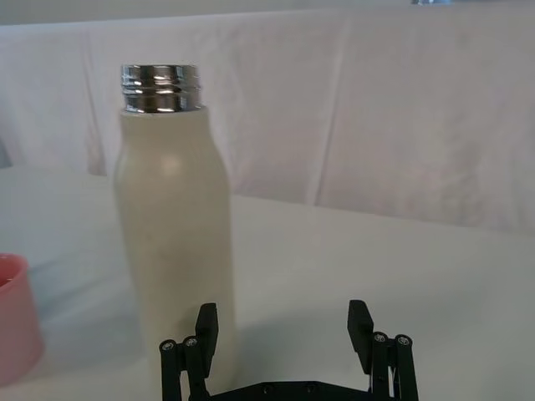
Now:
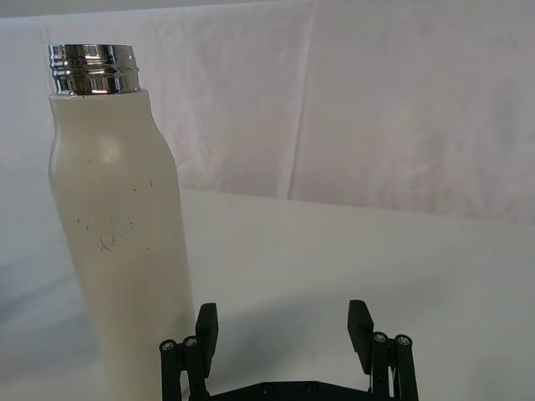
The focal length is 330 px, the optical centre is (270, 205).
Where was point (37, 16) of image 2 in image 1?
[79, 23]
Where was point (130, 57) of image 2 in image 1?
[194, 76]
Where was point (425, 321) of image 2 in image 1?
[458, 336]
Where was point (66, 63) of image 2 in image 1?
[138, 83]
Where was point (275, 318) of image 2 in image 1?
[308, 326]
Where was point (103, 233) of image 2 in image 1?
[162, 242]
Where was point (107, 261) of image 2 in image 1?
[164, 268]
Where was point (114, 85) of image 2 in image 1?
[178, 104]
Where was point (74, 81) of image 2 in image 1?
[144, 100]
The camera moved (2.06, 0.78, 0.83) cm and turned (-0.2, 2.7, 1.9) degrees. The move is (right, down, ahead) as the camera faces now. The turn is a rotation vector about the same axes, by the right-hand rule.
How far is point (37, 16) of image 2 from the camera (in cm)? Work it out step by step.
Match in image 1: (79, 23)
Lens distortion: small
Without the rotation = (79, 23) rotated by (0.2, -2.7, -1.9) degrees = (51, 23)
Disparity in x = 51 - 37 = 14 px
Pixels from centre = 51 - 270 = -219 px
Depth = (focal length * move right - pixels from centre * move ahead) / disparity = (330 * 2.06 - (-219) * 0.83) / 14 = (679.8 - (-181.77)) / 14 = 861.57 / 14 = 61.5 cm
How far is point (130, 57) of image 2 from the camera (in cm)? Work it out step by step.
Match in image 1: (194, 76)
Lens distortion: small
Without the rotation = (194, 76) rotated by (0.2, -2.7, -1.9) degrees = (173, 76)
Disparity in x = 173 - 130 = 43 px
Pixels from centre = 173 - 270 = -97 px
Depth = (focal length * move right - pixels from centre * move ahead) / disparity = (330 * 2.06 - (-97) * 0.83) / 43 = (679.8 - (-80.51)) / 43 = 760.31 / 43 = 17.7 cm
